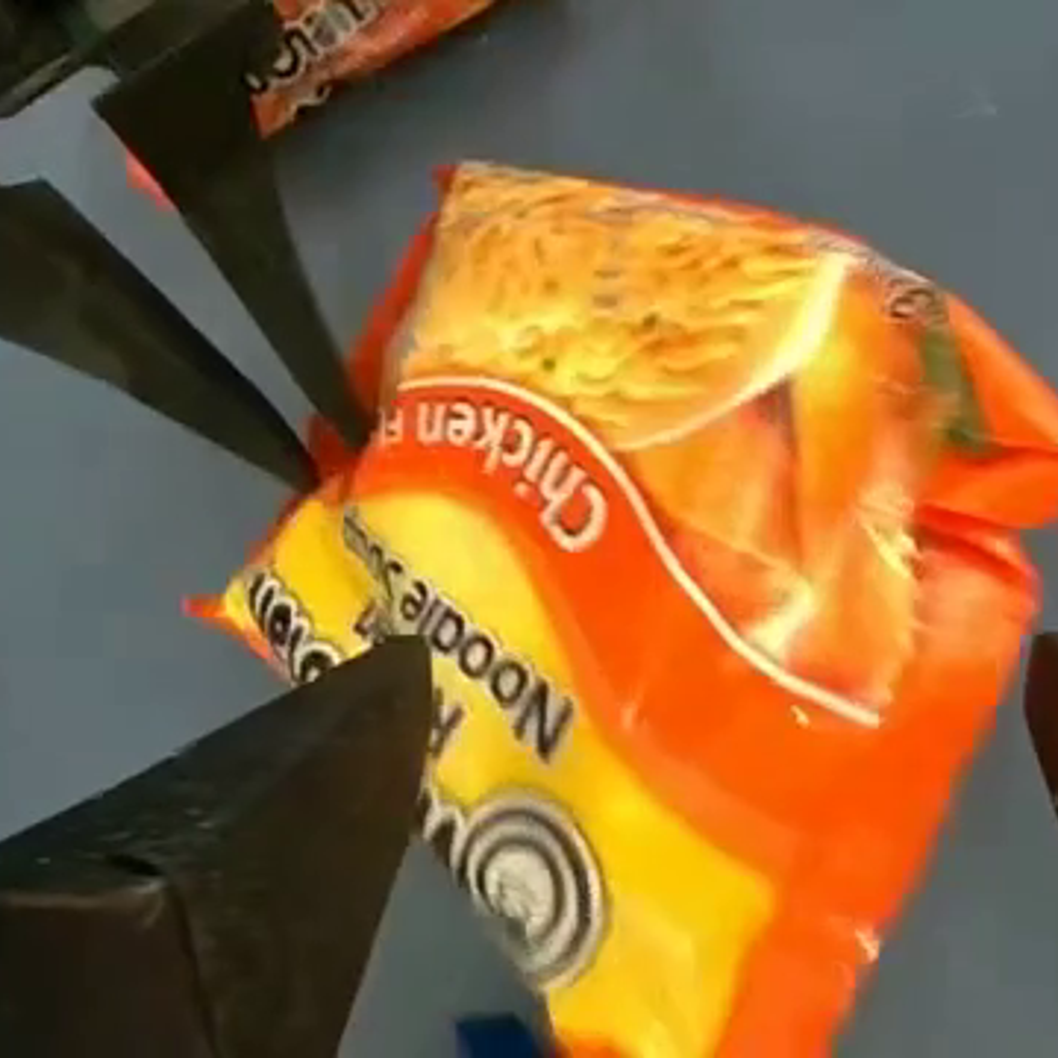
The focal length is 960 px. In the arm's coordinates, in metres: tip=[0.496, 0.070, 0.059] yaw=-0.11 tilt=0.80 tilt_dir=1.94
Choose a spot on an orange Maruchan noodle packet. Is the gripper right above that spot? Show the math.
Orange Maruchan noodle packet: pixel (715, 456)
Spot straight below the gripper: (758, 689)
Gap right in the picture: about -0.003 m
Gap up in the picture: about 0.028 m
Picture right, in the arm's axes = (cos(yaw), sin(yaw)) = (cos(-0.11), sin(-0.11)) = (0.994, -0.110)
Picture up, in the arm's axes = (-sin(yaw), cos(yaw)) = (0.110, 0.994)
Move = gap right * picture right + gap up * picture up = -0.003 * (0.994, -0.110) + 0.028 * (0.110, 0.994) = (0.000, 0.028) m
Goal = tip + move = (0.496, 0.070) + (0.000, 0.028) = (0.496, 0.098) m
Length of the move = sqrt(0.000^2 + 0.028^2) = 0.028 m
Lined up (within 0.02 m)? 0.028 >= 0.02, so no
